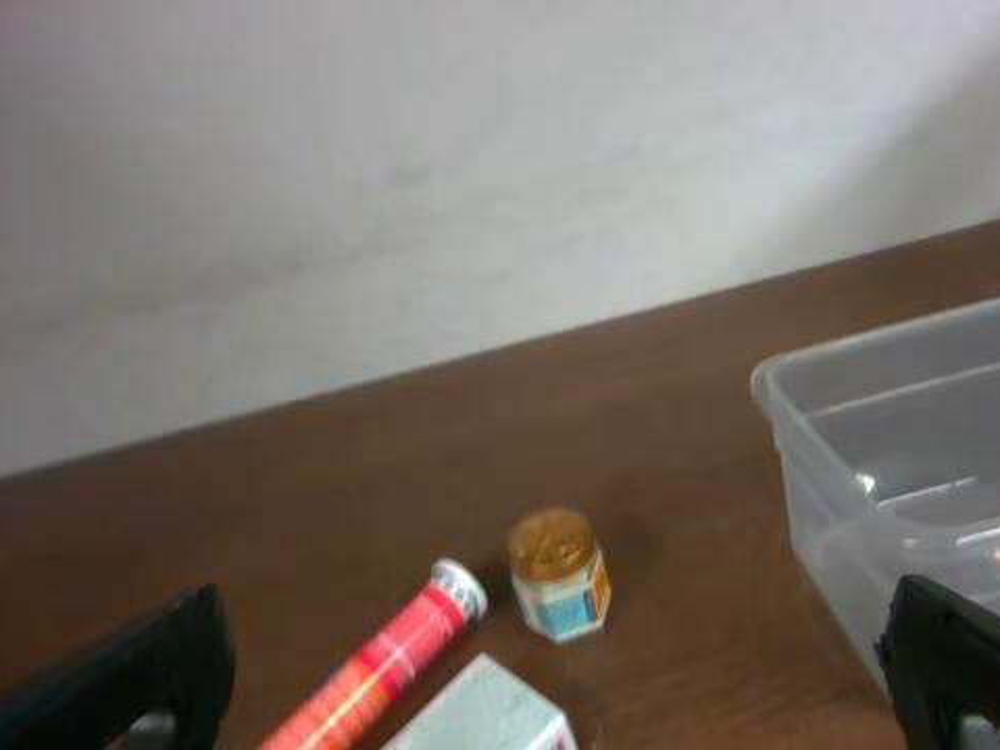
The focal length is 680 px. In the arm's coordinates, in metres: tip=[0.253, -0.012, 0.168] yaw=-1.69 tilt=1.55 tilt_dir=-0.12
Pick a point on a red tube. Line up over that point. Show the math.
Red tube: at (342, 709)
Where the gripper would land: below the image
Error right in the image ≈ -0.126 m
Error up in the image ≈ 0.116 m
Image right, in the arm's axes = (cos(yaw), sin(yaw)) = (cos(-1.69), sin(-1.69)) = (-0.119, -0.993)
Image up, in the arm's axes = (-sin(yaw), cos(yaw)) = (0.993, -0.119)
Move = error right × image right + error up × image up = -0.126 × (-0.119, -0.993) + 0.116 × (0.993, -0.119) = (0.130, 0.111) m
Goal = tip + move = (0.253, -0.012) + (0.130, 0.111) = (0.383, 0.099) m
Length of the move = √(0.130² + 0.111²) = 0.171 m
Lined up before moving (within 0.02 m)? 0.171 ≥ 0.02, so no
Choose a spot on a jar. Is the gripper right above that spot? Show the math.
Jar: at (559, 573)
Where the gripper would land: below the image
Error right in the image ≈ -0.031 m
Error up in the image ≈ 0.155 m
Image right, in the arm's axes = (cos(yaw), sin(yaw)) = (cos(-1.69), sin(-1.69)) = (-0.119, -0.993)
Image up, in the arm's axes = (-sin(yaw), cos(yaw)) = (0.993, -0.119)
Move = error right × image right + error up × image up = -0.031 × (-0.119, -0.993) + 0.155 × (0.993, -0.119) = (0.158, 0.012) m
Goal = tip + move = (0.253, -0.012) + (0.158, 0.012) = (0.411, 0.000) m
Length of the move = √(0.158² + 0.012²) = 0.158 m
Lined up (within 0.02 m)? 0.158 ≥ 0.02, so no
